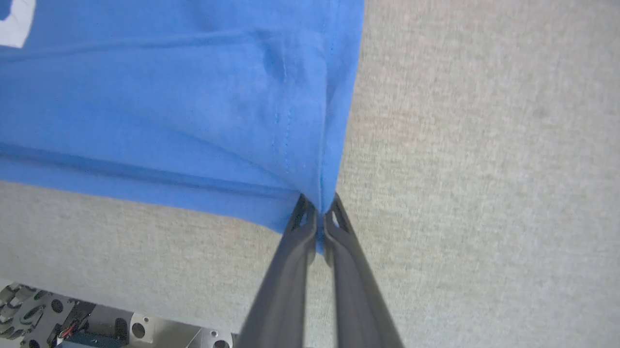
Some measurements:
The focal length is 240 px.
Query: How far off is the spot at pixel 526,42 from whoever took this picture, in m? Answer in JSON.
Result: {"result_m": 0.118}
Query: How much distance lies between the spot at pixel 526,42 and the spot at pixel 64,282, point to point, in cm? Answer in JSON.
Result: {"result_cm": 32.8}
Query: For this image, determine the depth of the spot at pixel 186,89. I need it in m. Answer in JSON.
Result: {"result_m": 0.120}
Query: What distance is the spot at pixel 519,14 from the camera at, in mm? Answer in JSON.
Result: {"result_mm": 117}
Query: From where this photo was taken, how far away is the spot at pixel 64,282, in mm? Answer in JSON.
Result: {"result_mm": 164}
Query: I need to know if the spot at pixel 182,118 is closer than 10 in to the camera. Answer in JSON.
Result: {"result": true}
